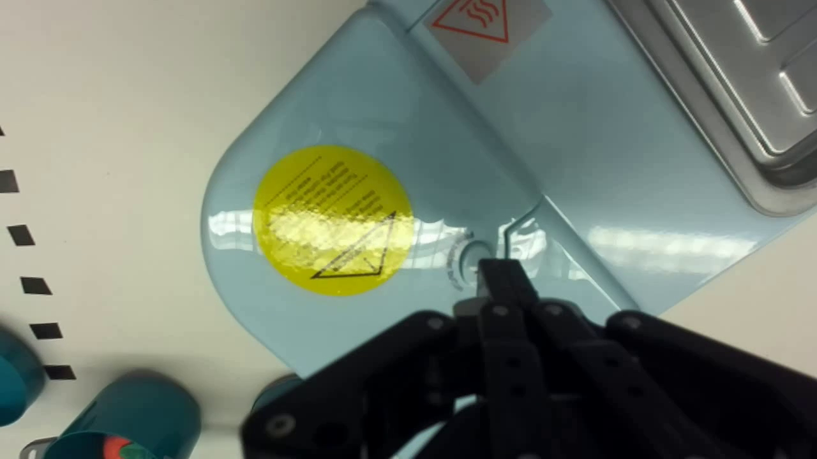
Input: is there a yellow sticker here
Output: Yes.
